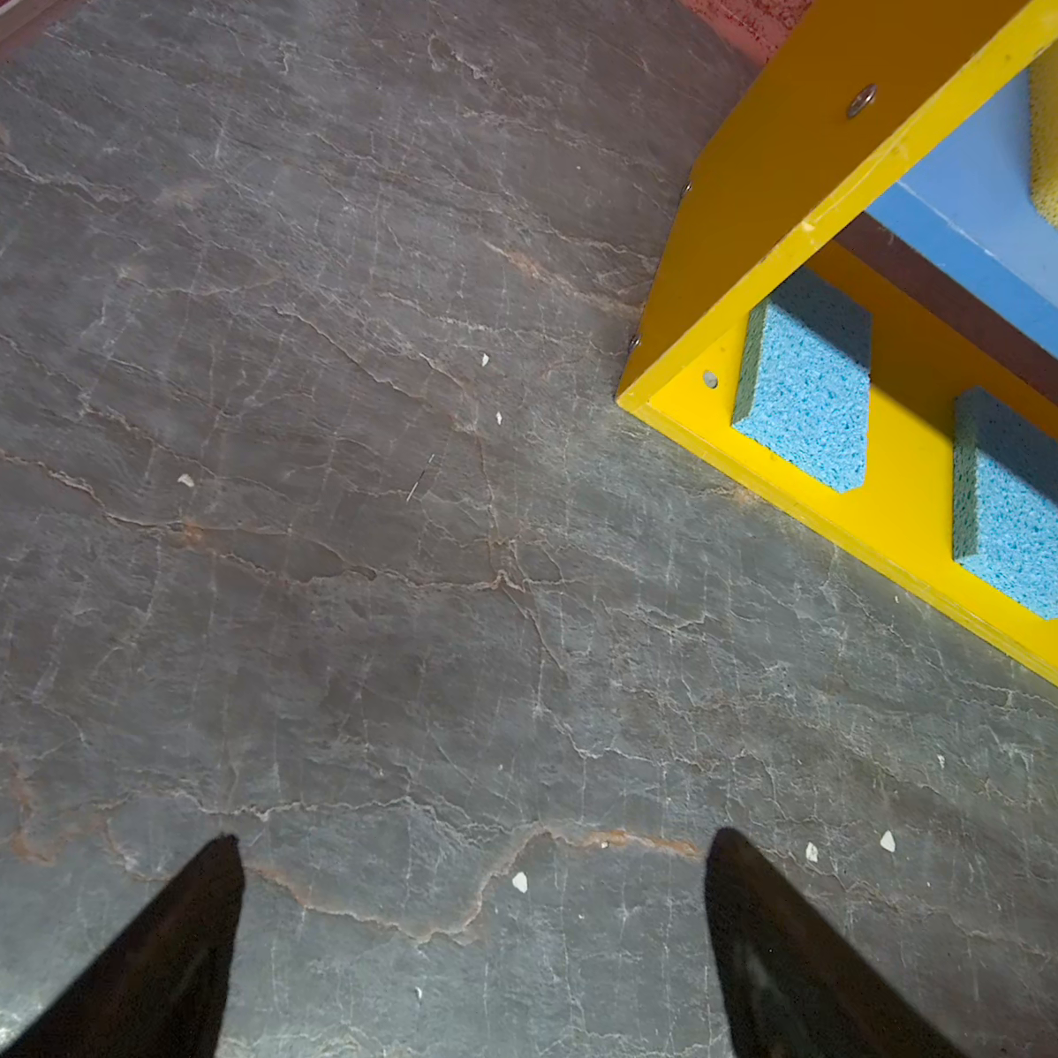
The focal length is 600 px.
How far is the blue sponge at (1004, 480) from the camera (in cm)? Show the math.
True size ≈ 12.4 cm
Opposite edges: (997, 399), (1015, 600)
Apparent size = √((1015 - 997)² + (600 - 399)²) = 202 px
Depth = focal length · true size / apparent size = 600 · 12.4 / 202 = 36.8 cm
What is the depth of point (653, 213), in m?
0.366
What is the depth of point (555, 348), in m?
0.308
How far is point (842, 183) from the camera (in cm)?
18.8
